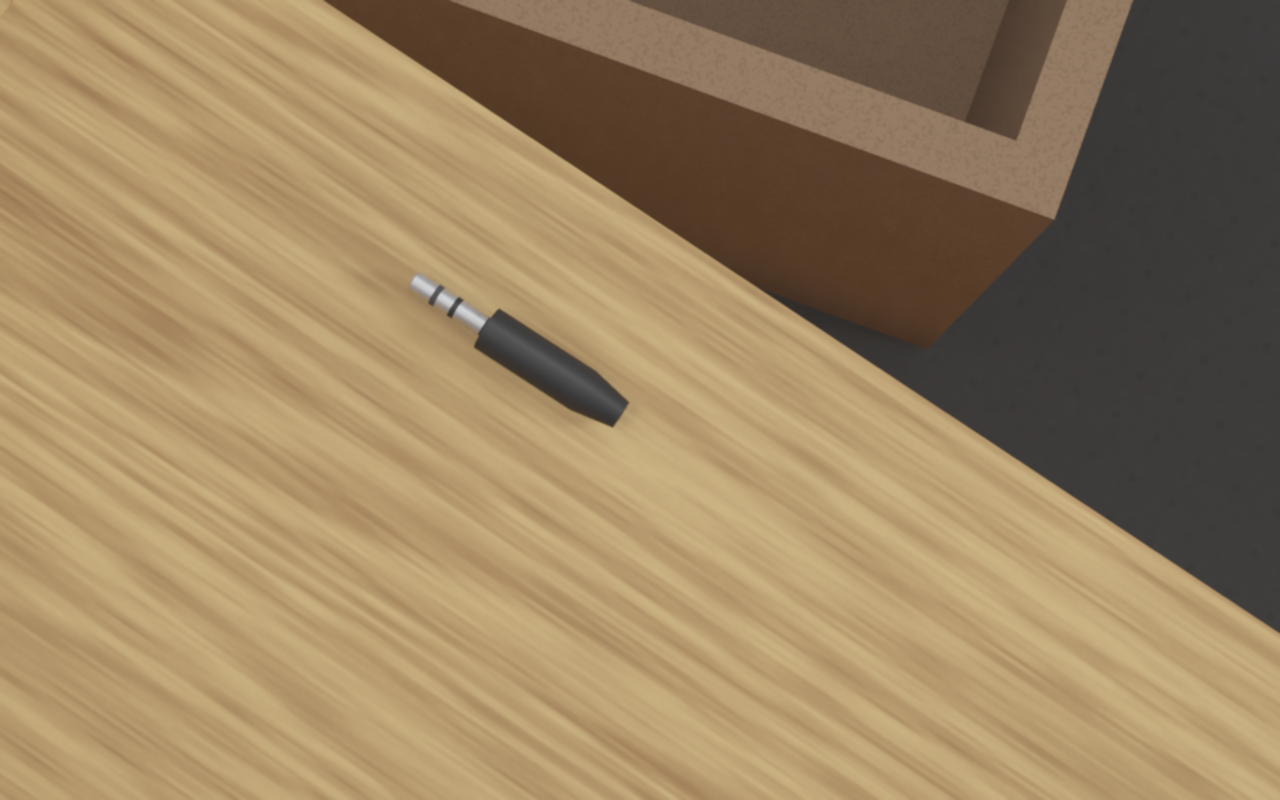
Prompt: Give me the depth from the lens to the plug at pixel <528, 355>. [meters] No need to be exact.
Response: 0.39 m

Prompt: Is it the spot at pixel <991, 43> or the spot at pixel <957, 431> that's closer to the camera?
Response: the spot at pixel <957, 431>

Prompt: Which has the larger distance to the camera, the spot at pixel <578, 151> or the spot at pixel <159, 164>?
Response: the spot at pixel <578, 151>

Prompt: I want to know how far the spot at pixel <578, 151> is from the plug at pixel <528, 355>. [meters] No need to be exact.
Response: 0.21 m

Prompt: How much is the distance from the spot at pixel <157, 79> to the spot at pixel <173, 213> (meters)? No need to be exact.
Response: 0.02 m

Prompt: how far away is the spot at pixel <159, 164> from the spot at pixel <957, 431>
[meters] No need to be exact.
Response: 0.13 m

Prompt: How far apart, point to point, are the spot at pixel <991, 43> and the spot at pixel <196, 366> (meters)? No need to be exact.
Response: 0.36 m

